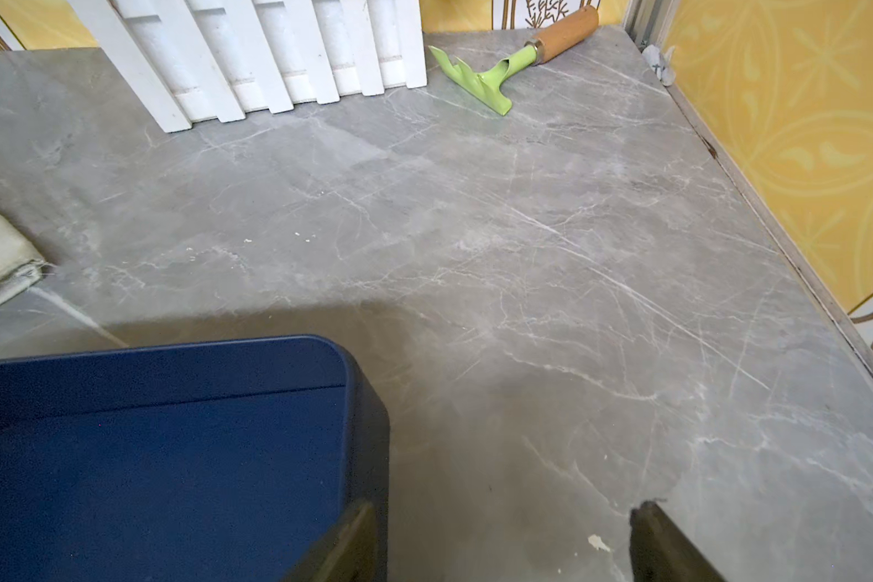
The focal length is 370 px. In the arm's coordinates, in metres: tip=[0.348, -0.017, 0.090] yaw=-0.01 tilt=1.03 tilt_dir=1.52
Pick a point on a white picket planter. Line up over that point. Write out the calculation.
White picket planter: at (254, 48)
Going straight down, the gripper lands at: (481, 537)
Offset right in the picture ~ -0.170 m
Offset up in the picture ~ 0.273 m
Picture right, in the arm's axes = (cos(yaw), sin(yaw)) = (cos(-0.01), sin(-0.01)) = (1.000, -0.010)
Picture up, in the arm's axes = (-sin(yaw), cos(yaw)) = (0.010, 1.000)
Move = offset right * picture right + offset up * picture up = -0.170 * (1.000, -0.010) + 0.273 * (0.010, 1.000) = (-0.167, 0.275) m
Target = tip + move = (0.348, -0.017) + (-0.167, 0.275) = (0.181, 0.258) m
Distance to move = sqrt((-0.167)**2 + 0.275**2) = 0.322 m
Lined up already (within 0.02 m)? 0.322 >= 0.02, so no
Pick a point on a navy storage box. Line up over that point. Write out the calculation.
Navy storage box: at (156, 463)
Going straight down, the gripper lands at: (481, 537)
Offset right in the picture ~ -0.149 m
Offset up in the picture ~ 0.026 m
Picture right, in the arm's axes = (cos(yaw), sin(yaw)) = (cos(-0.01), sin(-0.01)) = (1.000, -0.010)
Picture up, in the arm's axes = (-sin(yaw), cos(yaw)) = (0.010, 1.000)
Move = offset right * picture right + offset up * picture up = -0.149 * (1.000, -0.010) + 0.026 * (0.010, 1.000) = (-0.149, 0.027) m
Target = tip + move = (0.348, -0.017) + (-0.149, 0.027) = (0.199, 0.010) m
Distance to move = sqrt((-0.149)**2 + 0.027**2) = 0.151 m
Lined up already (within 0.02 m)? 0.151 >= 0.02, so no
